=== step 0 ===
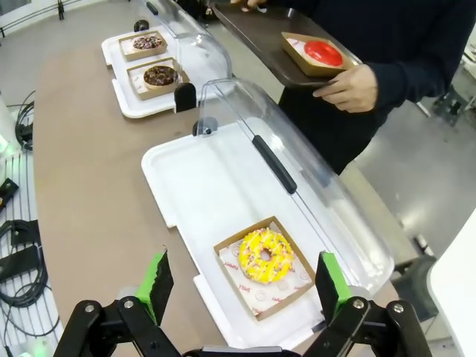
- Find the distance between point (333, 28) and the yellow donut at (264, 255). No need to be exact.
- 54 cm
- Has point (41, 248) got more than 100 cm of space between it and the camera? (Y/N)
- N
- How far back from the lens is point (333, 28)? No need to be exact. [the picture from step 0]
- 54 cm
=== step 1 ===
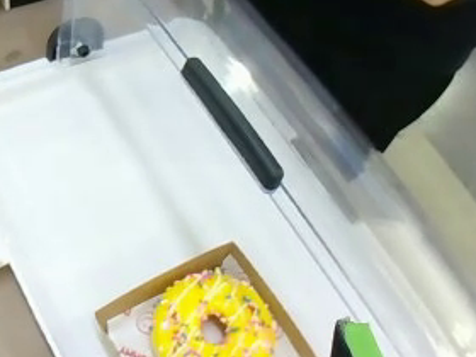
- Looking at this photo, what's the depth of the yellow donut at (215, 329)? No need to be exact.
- 45 cm
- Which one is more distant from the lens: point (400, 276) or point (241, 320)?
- Point (241, 320)
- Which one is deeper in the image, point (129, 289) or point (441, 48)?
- Point (441, 48)
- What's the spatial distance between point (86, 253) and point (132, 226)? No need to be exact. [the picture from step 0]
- 10 cm
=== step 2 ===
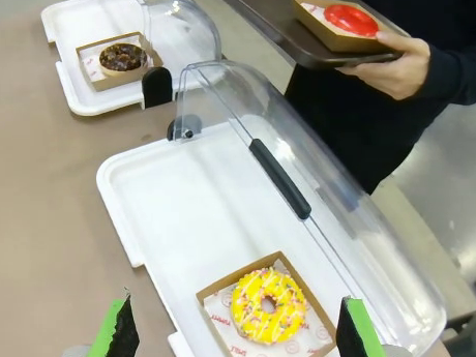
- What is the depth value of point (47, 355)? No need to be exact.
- 38 cm
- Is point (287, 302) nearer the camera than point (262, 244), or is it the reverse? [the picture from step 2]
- Point (287, 302)
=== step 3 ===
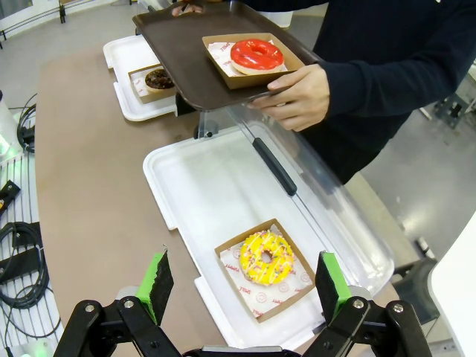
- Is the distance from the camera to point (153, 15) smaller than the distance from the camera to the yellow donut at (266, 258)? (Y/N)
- N
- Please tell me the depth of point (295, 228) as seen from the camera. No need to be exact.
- 51 cm
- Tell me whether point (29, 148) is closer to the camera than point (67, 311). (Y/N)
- N
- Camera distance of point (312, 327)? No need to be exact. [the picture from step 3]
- 39 cm
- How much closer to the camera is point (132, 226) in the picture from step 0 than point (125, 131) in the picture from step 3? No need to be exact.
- 13 cm
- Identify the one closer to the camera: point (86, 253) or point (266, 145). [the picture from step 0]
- Point (266, 145)
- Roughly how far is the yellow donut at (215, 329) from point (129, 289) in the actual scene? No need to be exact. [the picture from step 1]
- 7 cm
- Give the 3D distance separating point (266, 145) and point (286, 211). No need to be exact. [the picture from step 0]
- 21 cm
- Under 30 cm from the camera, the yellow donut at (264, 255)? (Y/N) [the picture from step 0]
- N
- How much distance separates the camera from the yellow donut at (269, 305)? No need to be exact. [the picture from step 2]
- 43 cm
